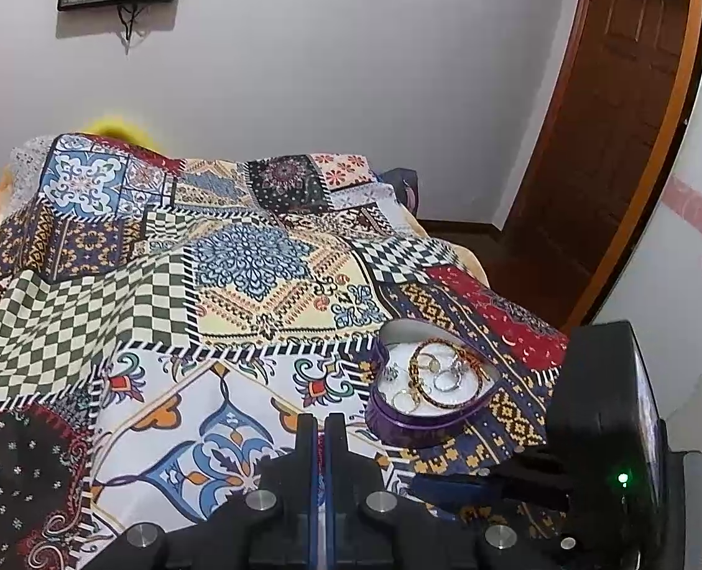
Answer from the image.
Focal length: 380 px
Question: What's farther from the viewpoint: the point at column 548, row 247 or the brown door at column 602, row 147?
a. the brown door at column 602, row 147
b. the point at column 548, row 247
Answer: b.

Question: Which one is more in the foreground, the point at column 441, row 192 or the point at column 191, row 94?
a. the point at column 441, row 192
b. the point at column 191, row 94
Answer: b.

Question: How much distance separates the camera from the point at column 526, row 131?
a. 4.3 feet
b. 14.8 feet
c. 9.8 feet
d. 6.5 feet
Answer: d.

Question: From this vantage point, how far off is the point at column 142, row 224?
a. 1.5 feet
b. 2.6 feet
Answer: a.

